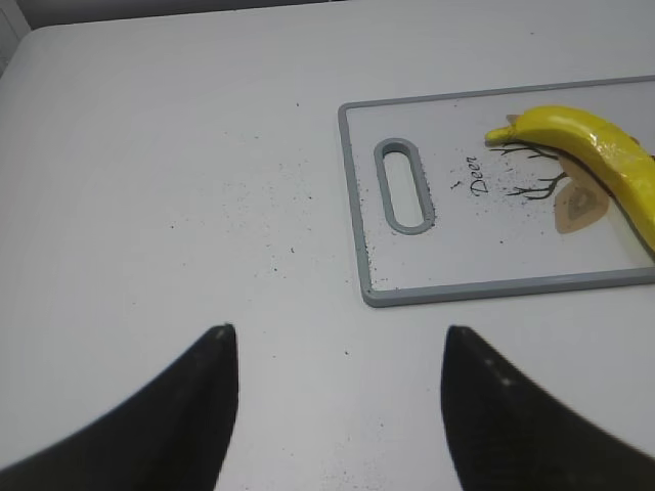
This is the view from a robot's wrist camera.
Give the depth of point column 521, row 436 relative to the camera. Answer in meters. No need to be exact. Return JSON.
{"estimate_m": 0.08}
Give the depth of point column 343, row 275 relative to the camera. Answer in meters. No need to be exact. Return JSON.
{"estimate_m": 0.39}
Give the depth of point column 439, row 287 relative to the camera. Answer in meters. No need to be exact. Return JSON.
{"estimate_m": 0.37}
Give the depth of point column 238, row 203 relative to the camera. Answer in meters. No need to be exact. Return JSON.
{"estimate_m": 0.44}
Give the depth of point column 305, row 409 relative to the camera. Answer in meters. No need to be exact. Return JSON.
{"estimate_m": 0.33}
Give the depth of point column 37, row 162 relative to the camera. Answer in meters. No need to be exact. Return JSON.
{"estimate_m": 0.48}
